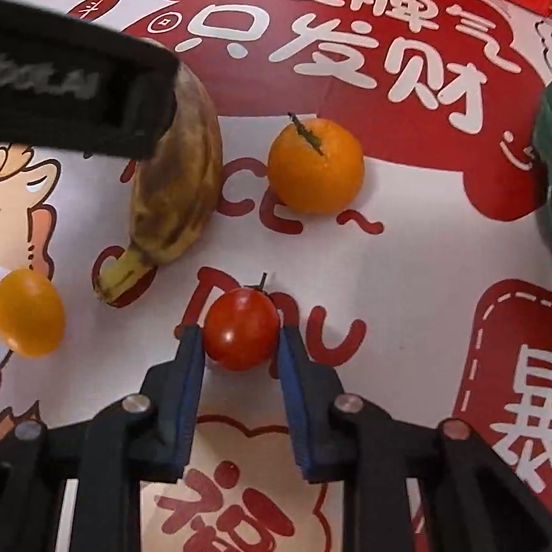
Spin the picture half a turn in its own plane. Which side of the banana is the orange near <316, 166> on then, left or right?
Left.
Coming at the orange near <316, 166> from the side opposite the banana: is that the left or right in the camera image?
Right.
